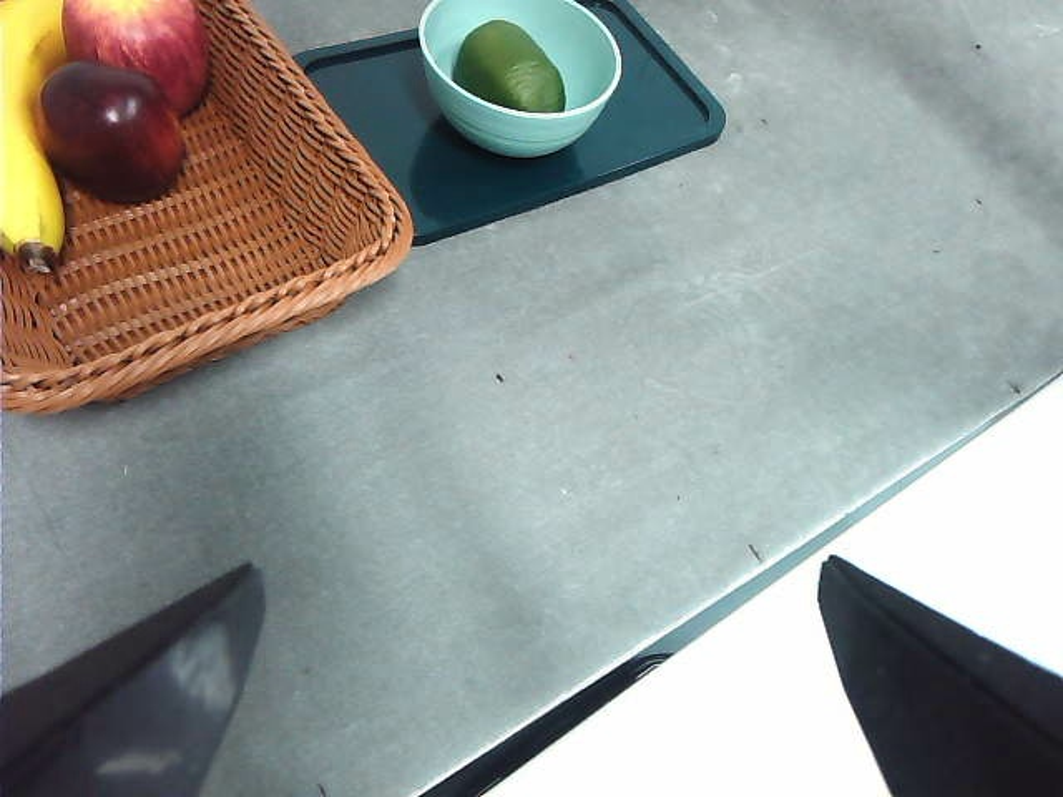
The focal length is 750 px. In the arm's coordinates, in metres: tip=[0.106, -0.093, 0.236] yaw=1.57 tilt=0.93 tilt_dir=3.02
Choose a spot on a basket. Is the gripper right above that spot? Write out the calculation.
Basket: pixel (278, 220)
Spot straight below the gripper: (459, 760)
Offset right in the image ≈ -0.116 m
Offset up in the image ≈ 0.264 m
Image right, in the arm's axes = (cos(yaw), sin(yaw)) = (cos(1.57), sin(1.57)) = (0.001, 1.000)
Image up, in the arm's axes = (-sin(yaw), cos(yaw)) = (-1.000, 0.001)
Move = offset right · image right + offset up · image up = -0.116 · (0.001, 1.000) + 0.264 · (-1.000, 0.001) = (-0.264, -0.116) m
New position = tip + move = (0.106, -0.093) + (-0.264, -0.116) = (-0.158, -0.209) m
Length of the move = √((-0.264)² + (-0.116)²) = 0.288 m
Lined up (within 0.02 m)? 0.288 ≥ 0.02, so no
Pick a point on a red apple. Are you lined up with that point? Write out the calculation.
Red apple: pixel (156, 37)
Spot straight below the gripper: (459, 760)
Offset right in the image ≈ -0.177 m
Offset up in the image ≈ 0.319 m
Image right, in the arm's axes = (cos(yaw), sin(yaw)) = (cos(1.57), sin(1.57)) = (0.001, 1.000)
Image up, in the arm's axes = (-sin(yaw), cos(yaw)) = (-1.000, 0.001)
Move = offset right · image right + offset up · image up = -0.177 · (0.001, 1.000) + 0.319 · (-1.000, 0.001) = (-0.319, -0.177) m
New position = tip + move = (0.106, -0.093) + (-0.319, -0.177) = (-0.213, -0.270) m
Length of the move = √((-0.319)² + (-0.177)²) = 0.365 m
Lined up (within 0.02 m)? 0.365 ≥ 0.02, so no
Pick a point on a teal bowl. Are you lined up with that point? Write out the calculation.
Teal bowl: pixel (570, 34)
Spot straight below the gripper: (459, 760)
Offset right in the image ≈ 0.042 m
Offset up in the image ≈ 0.414 m
Image right, in the arm's axes = (cos(yaw), sin(yaw)) = (cos(1.57), sin(1.57)) = (0.001, 1.000)
Image up, in the arm's axes = (-sin(yaw), cos(yaw)) = (-1.000, 0.001)
Move = offset right · image right + offset up · image up = 0.042 · (0.001, 1.000) + 0.414 · (-1.000, 0.001) = (-0.414, 0.042) m
New position = tip + move = (0.106, -0.093) + (-0.414, 0.042) = (-0.308, -0.051) m
Length of the move = √((-0.414)² + 0.042²) = 0.416 m
Lined up (within 0.02 m)? 0.416 ≥ 0.02, so no
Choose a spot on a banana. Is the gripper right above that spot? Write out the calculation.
Banana: pixel (39, 29)
Spot straight below the gripper: (459, 760)
Offset right in the image ≈ -0.246 m
Offset up in the image ≈ 0.337 m
Image right, in the arm's axes = (cos(yaw), sin(yaw)) = (cos(1.57), sin(1.57)) = (0.001, 1.000)
Image up, in the arm's axes = (-sin(yaw), cos(yaw)) = (-1.000, 0.001)
Move = offset right · image right + offset up · image up = -0.246 · (0.001, 1.000) + 0.337 · (-1.000, 0.001) = (-0.337, -0.246) m
New position = tip + move = (0.106, -0.093) + (-0.337, -0.246) = (-0.231, -0.339) m
Length of the move = √((-0.337)² + (-0.246)²) = 0.417 m
Lined up (within 0.02 m)? 0.417 ≥ 0.02, so no
